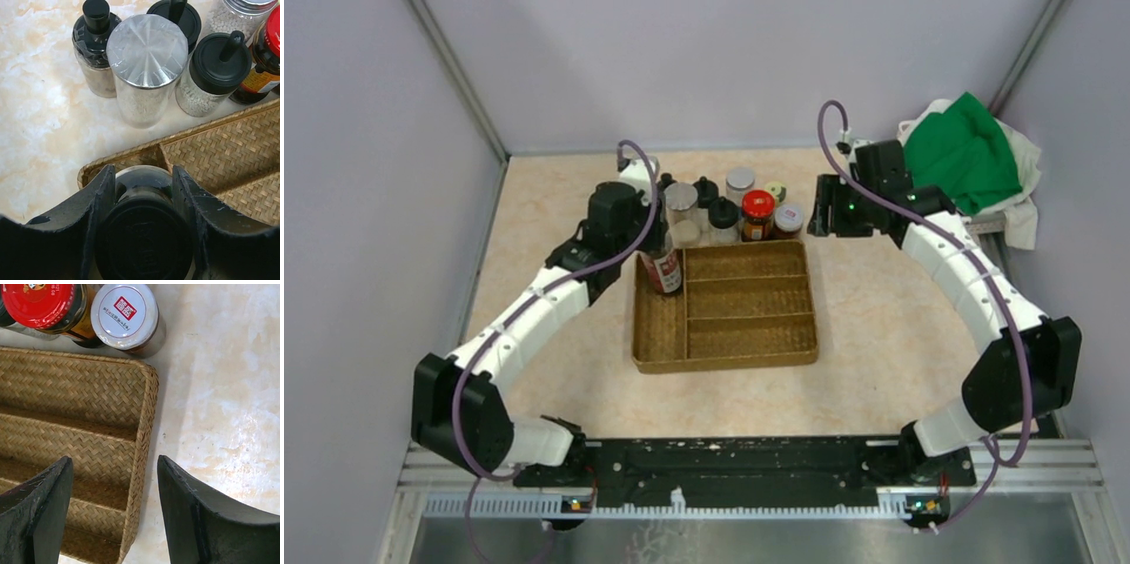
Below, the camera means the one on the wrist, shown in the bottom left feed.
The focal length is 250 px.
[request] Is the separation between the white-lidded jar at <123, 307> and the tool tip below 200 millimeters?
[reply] Yes
